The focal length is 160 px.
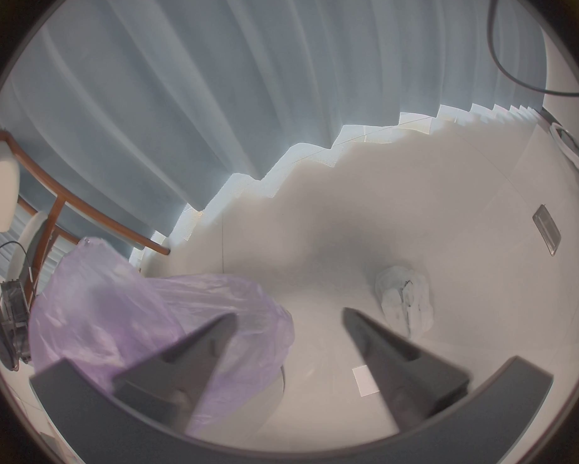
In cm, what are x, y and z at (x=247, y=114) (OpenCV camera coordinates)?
(-9.5, -26.5, 31.5)

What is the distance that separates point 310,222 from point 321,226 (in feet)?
0.089

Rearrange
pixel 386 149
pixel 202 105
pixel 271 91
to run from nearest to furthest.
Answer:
pixel 202 105 → pixel 271 91 → pixel 386 149

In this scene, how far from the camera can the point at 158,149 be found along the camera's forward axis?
0.299 meters

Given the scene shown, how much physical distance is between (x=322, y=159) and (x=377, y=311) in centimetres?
40.3

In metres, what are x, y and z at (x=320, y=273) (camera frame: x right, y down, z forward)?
(0.057, 0.076, 0.292)

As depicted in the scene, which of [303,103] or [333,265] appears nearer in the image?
[333,265]

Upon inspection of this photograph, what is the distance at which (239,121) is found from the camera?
0.306m

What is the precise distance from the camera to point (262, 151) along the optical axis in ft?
1.294

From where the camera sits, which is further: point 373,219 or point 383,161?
point 383,161

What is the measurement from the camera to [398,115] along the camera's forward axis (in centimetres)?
34.5

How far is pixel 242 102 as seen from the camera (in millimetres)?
292

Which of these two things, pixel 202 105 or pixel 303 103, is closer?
pixel 202 105

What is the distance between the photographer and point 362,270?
266 mm

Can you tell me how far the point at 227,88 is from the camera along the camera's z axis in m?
0.252

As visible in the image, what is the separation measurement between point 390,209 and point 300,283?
23.3 cm

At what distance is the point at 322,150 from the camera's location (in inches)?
18.24

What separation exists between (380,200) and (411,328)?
0.838 ft

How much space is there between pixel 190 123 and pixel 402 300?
0.550 metres

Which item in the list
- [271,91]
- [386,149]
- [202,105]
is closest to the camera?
[202,105]

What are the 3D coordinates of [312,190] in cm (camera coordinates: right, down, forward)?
(5.7, -10.4, 40.0)

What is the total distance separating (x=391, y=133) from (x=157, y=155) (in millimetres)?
641

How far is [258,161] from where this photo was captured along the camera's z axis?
0.396 meters
